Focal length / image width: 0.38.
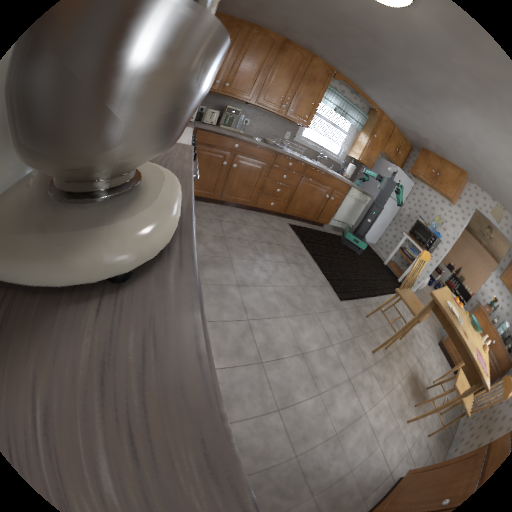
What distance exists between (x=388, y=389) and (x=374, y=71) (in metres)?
3.150

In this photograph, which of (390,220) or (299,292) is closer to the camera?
(299,292)

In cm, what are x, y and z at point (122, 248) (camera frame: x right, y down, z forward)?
(-8.8, -0.5, 10.8)

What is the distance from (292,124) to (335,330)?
2660mm

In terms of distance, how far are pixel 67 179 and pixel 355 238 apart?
314.4 cm

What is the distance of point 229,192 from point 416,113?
9.097 ft

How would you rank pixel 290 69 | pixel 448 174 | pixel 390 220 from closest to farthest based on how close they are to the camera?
pixel 290 69, pixel 448 174, pixel 390 220

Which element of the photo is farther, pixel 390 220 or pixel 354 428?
pixel 390 220

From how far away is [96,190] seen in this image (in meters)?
0.119

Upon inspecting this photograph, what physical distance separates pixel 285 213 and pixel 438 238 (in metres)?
2.565

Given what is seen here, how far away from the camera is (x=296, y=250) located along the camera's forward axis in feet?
7.174

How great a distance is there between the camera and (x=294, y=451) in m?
0.624

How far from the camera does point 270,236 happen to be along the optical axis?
7.248 ft

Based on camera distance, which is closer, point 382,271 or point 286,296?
point 286,296

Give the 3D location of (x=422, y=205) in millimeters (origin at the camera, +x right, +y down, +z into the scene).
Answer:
(3149, -955, 2634)

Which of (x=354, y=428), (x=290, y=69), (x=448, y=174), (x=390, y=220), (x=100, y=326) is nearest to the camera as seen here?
(x=100, y=326)

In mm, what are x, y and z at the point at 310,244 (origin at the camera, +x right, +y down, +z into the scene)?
(704, -149, 2441)

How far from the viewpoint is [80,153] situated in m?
0.070

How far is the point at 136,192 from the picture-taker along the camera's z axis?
5.96 inches

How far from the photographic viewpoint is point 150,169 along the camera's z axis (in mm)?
203

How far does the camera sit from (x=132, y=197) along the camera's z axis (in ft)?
0.469

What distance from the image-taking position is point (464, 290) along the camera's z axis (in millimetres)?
3493

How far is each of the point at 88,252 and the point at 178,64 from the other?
12.6 cm
